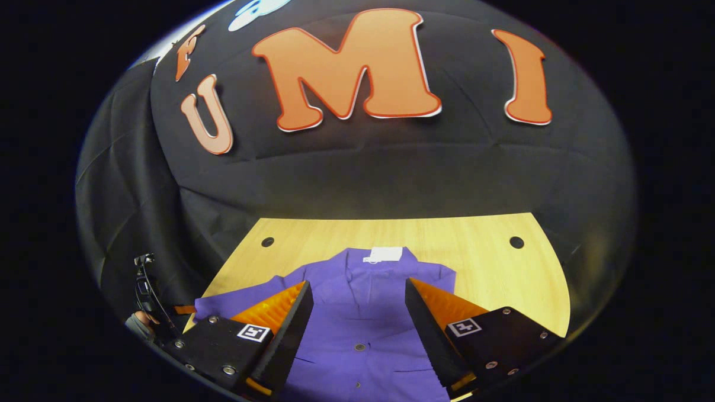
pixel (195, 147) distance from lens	19.7 inches
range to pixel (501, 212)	20.5 inches
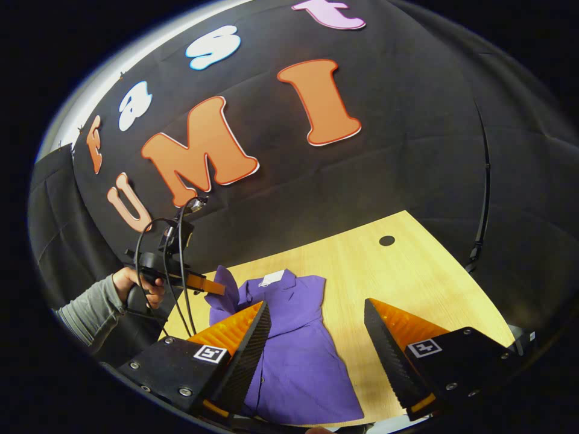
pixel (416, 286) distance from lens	14.3 inches
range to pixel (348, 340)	12.5 inches
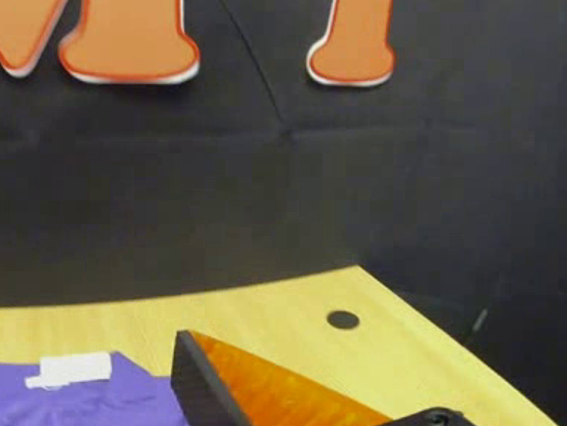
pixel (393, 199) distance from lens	32.2 inches
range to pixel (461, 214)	37.3 inches
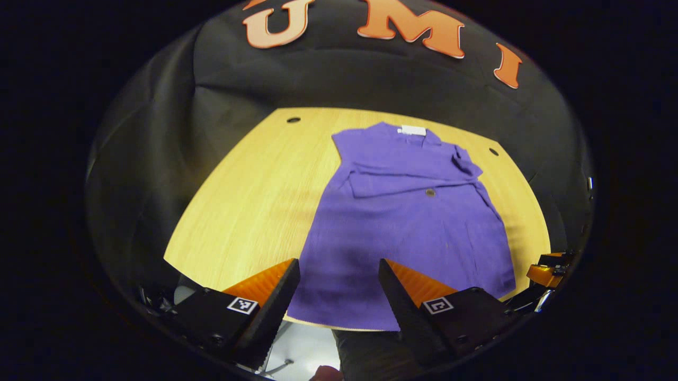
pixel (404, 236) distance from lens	11.0 inches
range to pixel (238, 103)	26.6 inches
